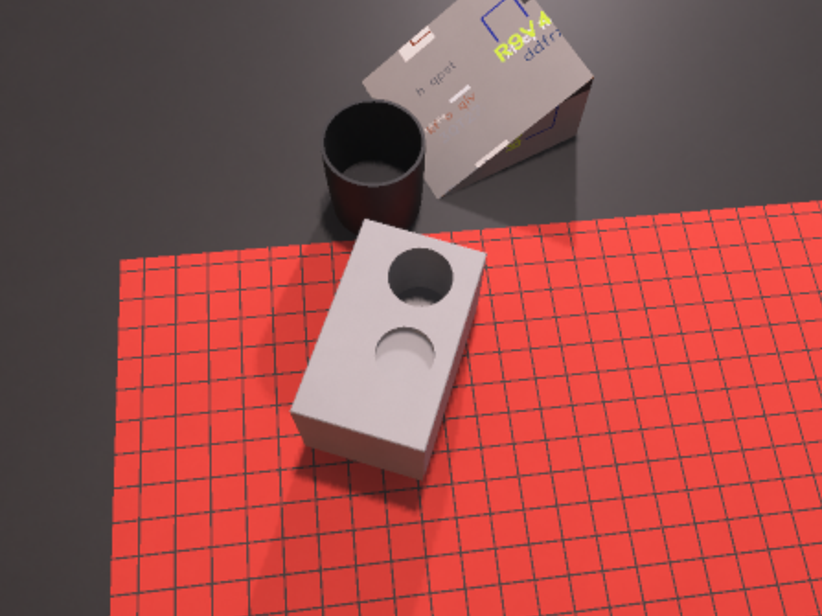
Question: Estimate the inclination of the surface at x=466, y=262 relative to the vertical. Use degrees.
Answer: Roughly 90°.

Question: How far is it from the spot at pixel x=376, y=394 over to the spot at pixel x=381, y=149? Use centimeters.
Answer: Roughly 15 cm.

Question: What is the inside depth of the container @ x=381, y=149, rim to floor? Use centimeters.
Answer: Roughly 5 cm.

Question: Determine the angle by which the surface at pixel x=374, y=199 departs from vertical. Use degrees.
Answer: Roughly 1°.

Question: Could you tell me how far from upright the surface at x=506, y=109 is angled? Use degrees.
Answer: Roughly 61°.

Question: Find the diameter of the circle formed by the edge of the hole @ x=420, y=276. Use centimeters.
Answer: Roughly 3 cm.

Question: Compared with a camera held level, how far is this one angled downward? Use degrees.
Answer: Roughly 66°.

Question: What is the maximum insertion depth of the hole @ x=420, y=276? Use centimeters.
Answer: Roughly 4 cm.

